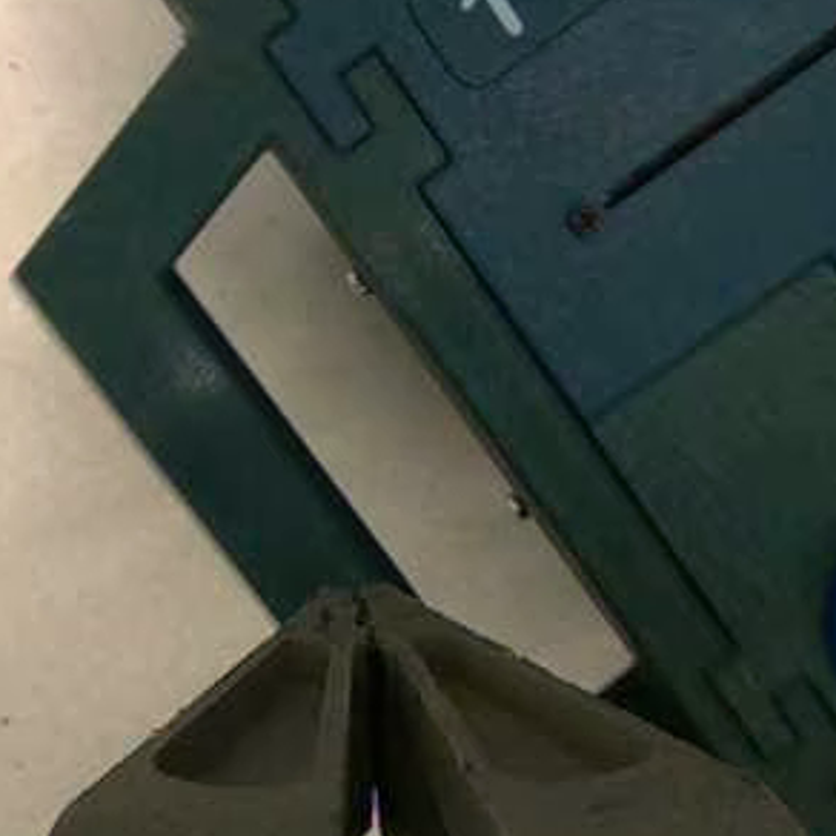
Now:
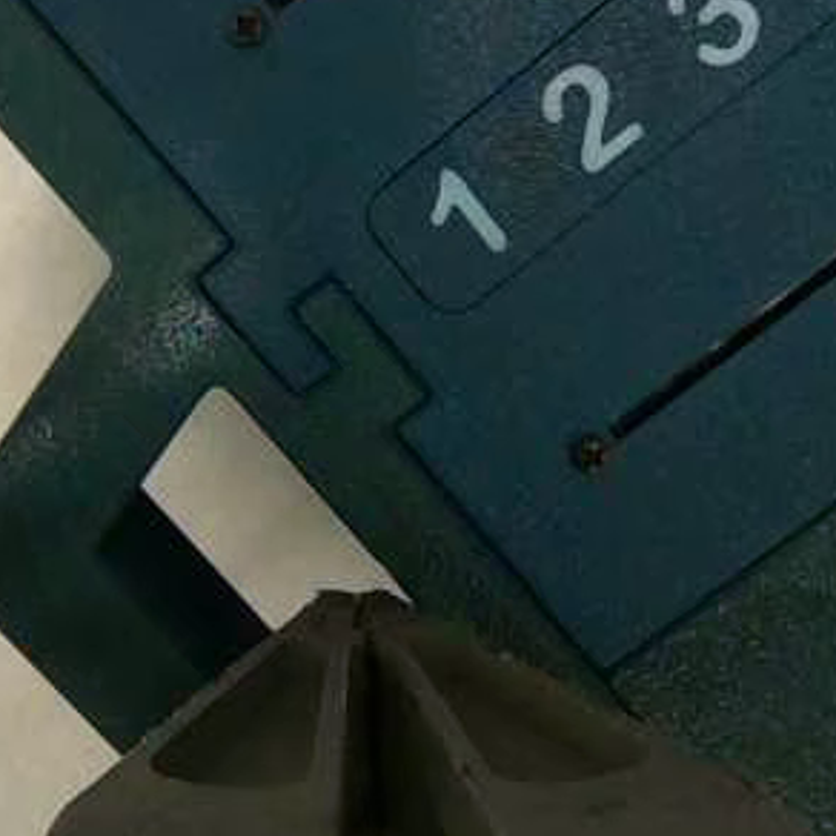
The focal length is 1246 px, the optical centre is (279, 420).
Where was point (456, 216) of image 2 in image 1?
[482, 2]
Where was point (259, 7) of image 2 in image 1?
out of view
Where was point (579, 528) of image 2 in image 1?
[572, 284]
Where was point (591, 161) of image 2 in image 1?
out of view
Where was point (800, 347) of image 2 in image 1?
[762, 137]
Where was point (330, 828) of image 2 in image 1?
on the gripper
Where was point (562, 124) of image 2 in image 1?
out of view
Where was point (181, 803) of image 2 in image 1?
on the gripper
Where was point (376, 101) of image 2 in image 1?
out of view
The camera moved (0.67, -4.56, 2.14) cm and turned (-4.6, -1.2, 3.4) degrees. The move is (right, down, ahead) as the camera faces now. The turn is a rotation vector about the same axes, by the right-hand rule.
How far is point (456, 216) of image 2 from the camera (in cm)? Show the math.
In image 1: (482, 2)
Lens distortion: small
Corrected for the turn = (482, 2) rotated by (4.6, 1.2, -3.4) degrees = (487, -127)
Shift in y = -127 − 216 = -343 px
Pixels from centre = -127 − 420 = -547 px
Depth = (focal length × move down − pixels from centre × move ahead) / shift = (1246 × (-4.56) − (-547) × 2.14) / (-343) = (-5681.76 − (-1170.58)) / (-343) = -4511.18 / (-343) = 13.2 cm
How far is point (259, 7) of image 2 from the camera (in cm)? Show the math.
In image 1: out of view, so can't triangulate
Depth by eye ≈ 12.5 cm
